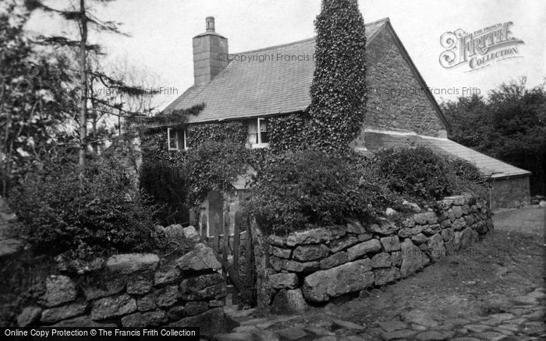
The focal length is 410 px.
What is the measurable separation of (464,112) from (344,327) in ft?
112

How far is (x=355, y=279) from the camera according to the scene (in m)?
6.41

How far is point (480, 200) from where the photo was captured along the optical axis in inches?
408

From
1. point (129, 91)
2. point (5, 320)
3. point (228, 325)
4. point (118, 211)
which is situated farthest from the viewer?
point (129, 91)

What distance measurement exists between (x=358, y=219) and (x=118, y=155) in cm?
510

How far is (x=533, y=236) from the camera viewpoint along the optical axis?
10.3m

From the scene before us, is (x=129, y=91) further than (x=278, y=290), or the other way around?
(x=129, y=91)

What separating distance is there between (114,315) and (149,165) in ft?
33.5

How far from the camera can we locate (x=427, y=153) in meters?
9.36

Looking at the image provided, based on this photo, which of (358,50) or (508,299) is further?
(358,50)

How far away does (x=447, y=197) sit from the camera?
9234mm

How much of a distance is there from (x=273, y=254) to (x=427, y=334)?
8.15ft

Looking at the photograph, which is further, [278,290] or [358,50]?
[358,50]

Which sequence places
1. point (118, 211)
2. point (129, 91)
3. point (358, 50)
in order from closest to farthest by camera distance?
1. point (118, 211)
2. point (129, 91)
3. point (358, 50)

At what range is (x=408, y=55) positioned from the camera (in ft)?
62.3

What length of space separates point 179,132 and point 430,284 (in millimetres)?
13840

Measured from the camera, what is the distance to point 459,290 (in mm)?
6605

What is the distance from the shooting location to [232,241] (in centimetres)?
792

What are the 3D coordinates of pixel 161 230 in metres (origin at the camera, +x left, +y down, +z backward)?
(1.35, 0.74, -5.03)

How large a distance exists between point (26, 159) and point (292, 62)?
14937mm

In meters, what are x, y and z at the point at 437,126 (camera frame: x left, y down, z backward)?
(-8.40, -2.26, -21.16)

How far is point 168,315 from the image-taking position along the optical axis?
461 centimetres

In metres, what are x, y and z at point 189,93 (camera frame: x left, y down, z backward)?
(4.36, -4.04, -21.50)
